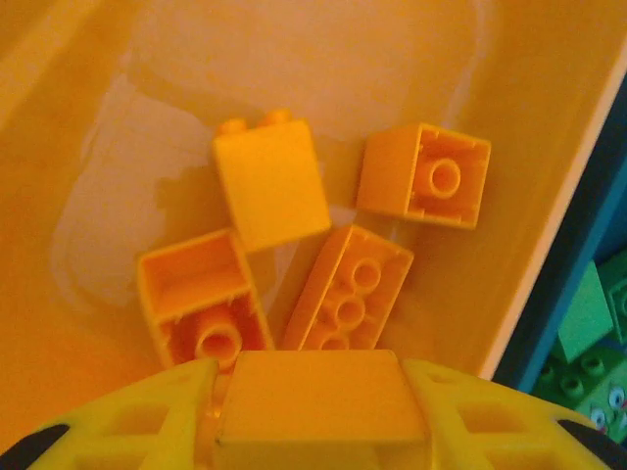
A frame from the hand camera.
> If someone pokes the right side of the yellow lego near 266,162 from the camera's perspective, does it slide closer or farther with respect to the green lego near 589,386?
farther
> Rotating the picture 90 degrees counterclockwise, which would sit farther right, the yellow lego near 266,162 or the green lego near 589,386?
the green lego
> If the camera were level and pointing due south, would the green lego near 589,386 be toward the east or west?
west
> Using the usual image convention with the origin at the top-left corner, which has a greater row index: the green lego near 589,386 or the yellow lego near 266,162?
the green lego
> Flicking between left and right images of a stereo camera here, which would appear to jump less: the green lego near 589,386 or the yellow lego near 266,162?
the green lego
